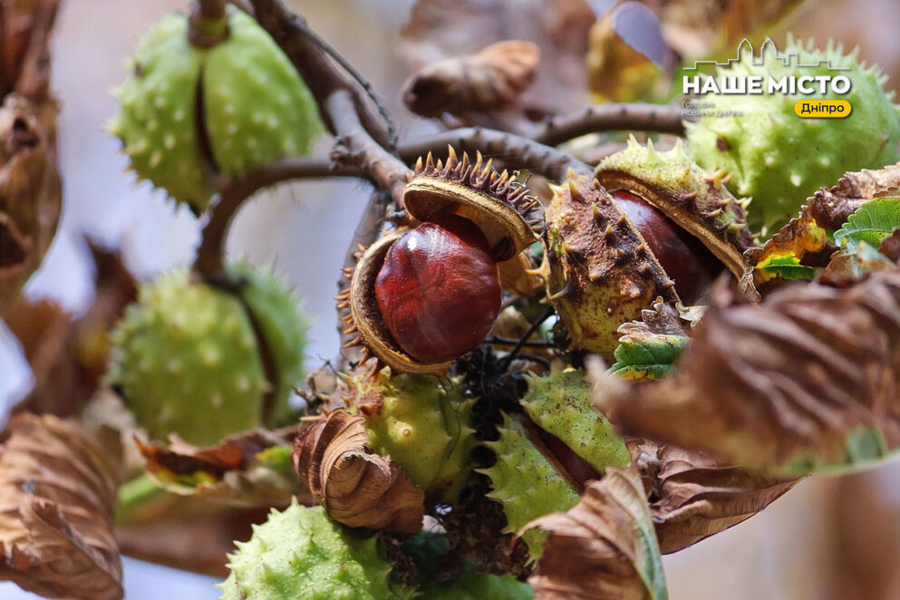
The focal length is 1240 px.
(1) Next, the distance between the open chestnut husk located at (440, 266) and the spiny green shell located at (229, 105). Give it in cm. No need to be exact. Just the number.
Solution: 13
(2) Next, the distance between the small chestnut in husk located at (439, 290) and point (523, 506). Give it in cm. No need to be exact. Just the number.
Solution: 5
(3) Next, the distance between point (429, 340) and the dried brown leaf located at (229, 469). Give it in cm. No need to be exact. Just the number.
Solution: 10
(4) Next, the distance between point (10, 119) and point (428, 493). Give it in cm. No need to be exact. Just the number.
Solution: 19
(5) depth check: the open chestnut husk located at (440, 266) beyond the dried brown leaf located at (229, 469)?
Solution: No.
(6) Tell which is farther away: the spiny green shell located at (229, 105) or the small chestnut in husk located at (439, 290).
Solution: spiny green shell
